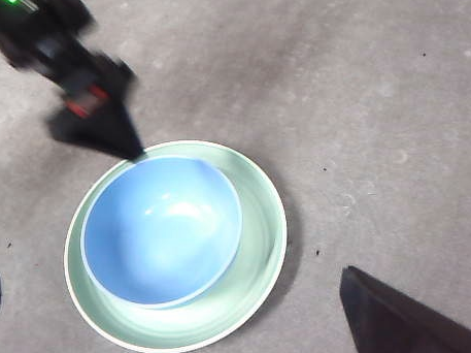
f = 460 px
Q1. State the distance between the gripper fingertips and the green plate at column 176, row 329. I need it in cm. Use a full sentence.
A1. The gap between the jaw tips and the green plate is about 28.0 cm.

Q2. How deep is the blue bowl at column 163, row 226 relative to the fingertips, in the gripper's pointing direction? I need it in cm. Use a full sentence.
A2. Looking down the gripper's axis, the fingertips are behind the blue bowl by 28.4 cm.

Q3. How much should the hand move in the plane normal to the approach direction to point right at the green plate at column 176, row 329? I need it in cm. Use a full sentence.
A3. The sideways and vertical offset from the gripper's axis to the green plate at column 176, row 329 is 0.5 cm to the right and 18.9 cm down.

